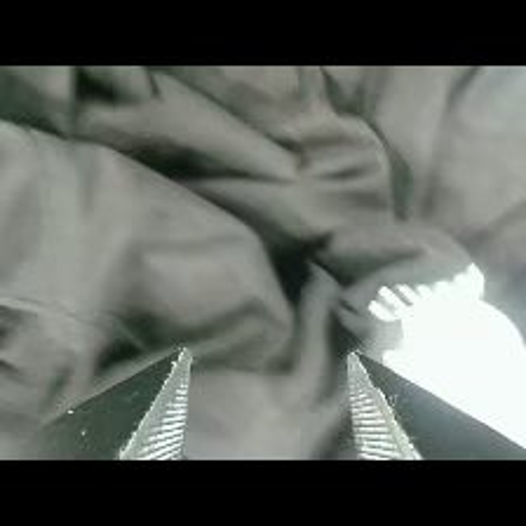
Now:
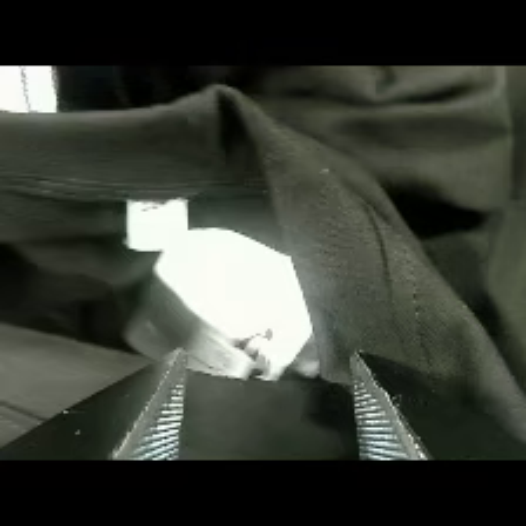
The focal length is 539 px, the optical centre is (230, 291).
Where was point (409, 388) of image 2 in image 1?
on the gripper
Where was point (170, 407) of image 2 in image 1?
moved
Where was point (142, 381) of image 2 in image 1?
on the gripper
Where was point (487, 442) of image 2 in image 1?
on the gripper
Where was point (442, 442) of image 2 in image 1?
on the gripper
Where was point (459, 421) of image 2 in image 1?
on the gripper
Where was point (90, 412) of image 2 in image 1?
on the gripper
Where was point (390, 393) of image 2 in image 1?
on the gripper
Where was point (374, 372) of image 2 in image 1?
on the gripper
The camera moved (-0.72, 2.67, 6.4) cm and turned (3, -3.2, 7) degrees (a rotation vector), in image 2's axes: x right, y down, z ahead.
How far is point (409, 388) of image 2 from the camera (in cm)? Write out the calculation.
In image 1: it moves with the camera, so can't triangulate
Depth by eye ≈ 14.0 cm
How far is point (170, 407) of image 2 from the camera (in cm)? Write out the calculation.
In image 1: it moved, so can't triangulate
Depth by eye ≈ 14.7 cm
